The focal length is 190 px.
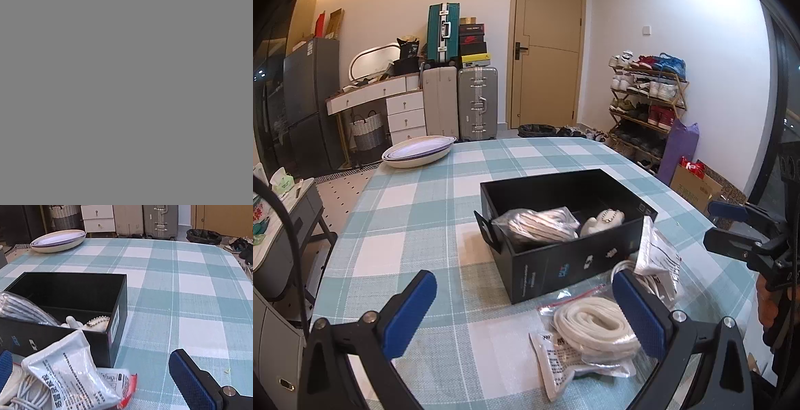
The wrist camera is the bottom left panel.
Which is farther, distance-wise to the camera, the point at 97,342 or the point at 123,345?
the point at 123,345

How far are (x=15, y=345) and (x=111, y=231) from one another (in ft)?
6.18

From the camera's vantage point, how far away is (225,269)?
43.1 cm

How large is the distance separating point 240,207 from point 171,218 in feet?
3.52

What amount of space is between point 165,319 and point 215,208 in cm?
225.4

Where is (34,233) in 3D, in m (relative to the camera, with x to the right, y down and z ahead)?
(-1.130, -0.935, 2.060)

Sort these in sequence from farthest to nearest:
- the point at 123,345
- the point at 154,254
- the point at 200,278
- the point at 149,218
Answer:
the point at 149,218 > the point at 154,254 > the point at 200,278 > the point at 123,345

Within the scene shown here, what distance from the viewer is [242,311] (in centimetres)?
30.6

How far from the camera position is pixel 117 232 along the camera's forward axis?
189.0cm

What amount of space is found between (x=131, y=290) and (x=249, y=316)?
0.23 meters

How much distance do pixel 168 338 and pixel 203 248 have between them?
0.40 meters

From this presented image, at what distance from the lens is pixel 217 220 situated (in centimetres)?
198.5

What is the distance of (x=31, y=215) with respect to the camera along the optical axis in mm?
1925

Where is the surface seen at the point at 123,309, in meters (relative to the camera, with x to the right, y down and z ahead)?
(-0.004, 0.003, 0.257)

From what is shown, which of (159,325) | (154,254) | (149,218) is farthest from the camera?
(149,218)

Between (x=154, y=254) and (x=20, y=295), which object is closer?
(x=20, y=295)

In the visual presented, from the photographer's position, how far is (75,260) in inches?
19.53

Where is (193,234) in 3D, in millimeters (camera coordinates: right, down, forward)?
(495, -501, 1225)

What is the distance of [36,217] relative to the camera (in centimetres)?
199.6

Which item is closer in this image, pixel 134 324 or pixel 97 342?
pixel 97 342

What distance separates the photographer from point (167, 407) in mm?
185

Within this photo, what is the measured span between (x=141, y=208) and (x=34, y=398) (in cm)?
187.3

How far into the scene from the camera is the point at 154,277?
403 millimetres
